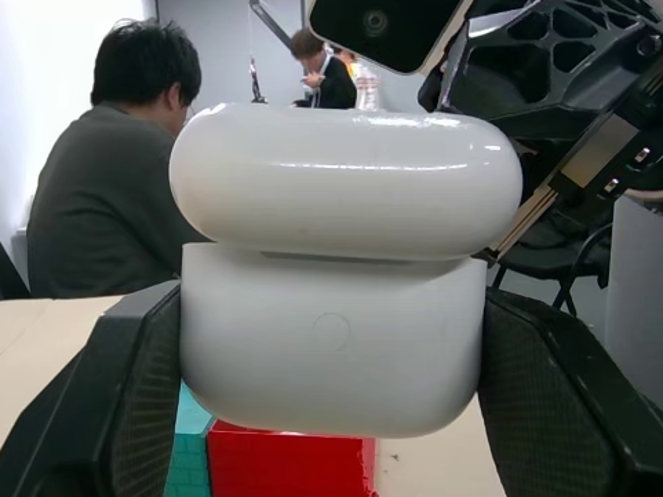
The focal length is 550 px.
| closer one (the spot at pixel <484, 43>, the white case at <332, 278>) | white case at <332, 278> |
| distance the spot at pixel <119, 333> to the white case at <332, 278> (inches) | 1.3 |
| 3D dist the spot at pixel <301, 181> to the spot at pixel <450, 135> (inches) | 0.9 |
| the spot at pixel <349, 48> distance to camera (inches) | 7.0 |
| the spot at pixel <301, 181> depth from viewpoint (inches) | 3.0 |
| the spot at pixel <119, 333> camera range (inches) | 2.9 |
